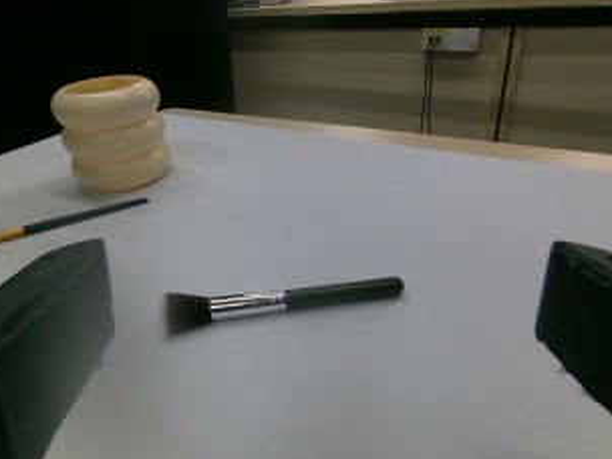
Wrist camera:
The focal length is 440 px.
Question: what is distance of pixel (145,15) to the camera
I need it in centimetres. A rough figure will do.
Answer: 114

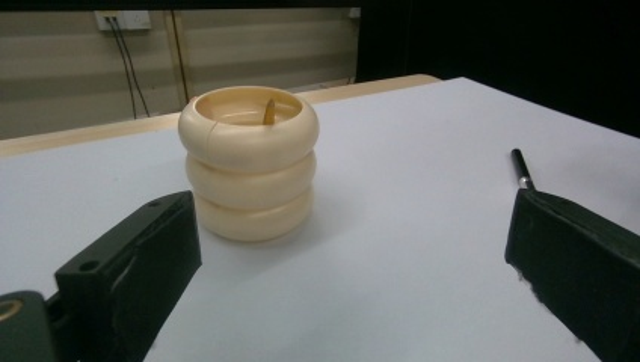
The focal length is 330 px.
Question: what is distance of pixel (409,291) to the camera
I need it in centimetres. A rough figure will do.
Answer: 23

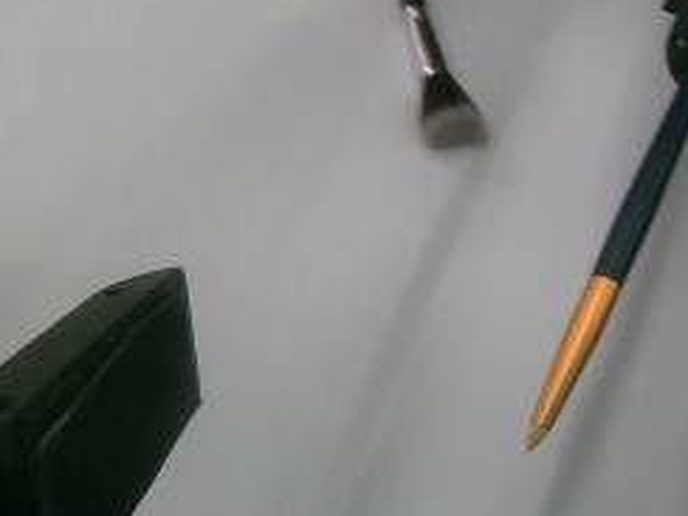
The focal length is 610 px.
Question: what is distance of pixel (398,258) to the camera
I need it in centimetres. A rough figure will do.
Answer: 22

